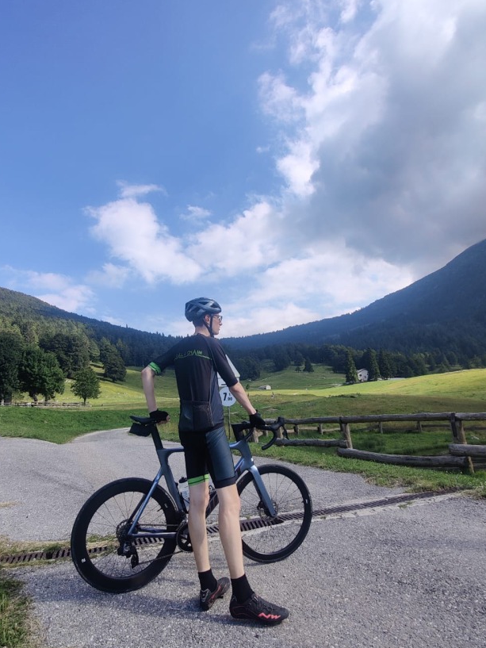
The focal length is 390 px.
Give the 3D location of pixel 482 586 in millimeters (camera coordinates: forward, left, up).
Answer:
(3471, -2056, -2278)

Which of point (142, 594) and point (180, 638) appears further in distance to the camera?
point (142, 594)

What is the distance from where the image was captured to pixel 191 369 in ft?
11.7

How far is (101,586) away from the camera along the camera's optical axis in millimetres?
3401

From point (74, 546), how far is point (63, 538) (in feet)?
6.14

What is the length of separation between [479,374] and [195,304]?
288ft

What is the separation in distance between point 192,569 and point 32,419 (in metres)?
34.7

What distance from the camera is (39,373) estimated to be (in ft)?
255

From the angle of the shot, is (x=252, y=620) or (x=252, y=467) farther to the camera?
(x=252, y=467)

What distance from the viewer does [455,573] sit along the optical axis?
3702 millimetres

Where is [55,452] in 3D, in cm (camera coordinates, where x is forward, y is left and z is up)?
(1401, 693, -479)

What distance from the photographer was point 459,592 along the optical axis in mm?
3360

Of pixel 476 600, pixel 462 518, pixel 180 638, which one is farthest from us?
pixel 462 518

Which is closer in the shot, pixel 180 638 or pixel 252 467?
pixel 180 638

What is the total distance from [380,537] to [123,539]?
117 inches

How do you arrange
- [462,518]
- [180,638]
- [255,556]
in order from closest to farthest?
[180,638], [255,556], [462,518]

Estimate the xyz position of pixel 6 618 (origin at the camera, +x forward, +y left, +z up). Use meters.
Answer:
(2.81, 1.77, -2.21)

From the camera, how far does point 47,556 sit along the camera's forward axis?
4188 mm

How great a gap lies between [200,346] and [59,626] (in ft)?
7.93

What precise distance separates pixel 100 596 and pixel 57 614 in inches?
17.8

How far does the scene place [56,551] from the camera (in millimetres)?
4323

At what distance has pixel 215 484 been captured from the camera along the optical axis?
3.37 m

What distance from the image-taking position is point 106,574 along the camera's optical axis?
3559 mm
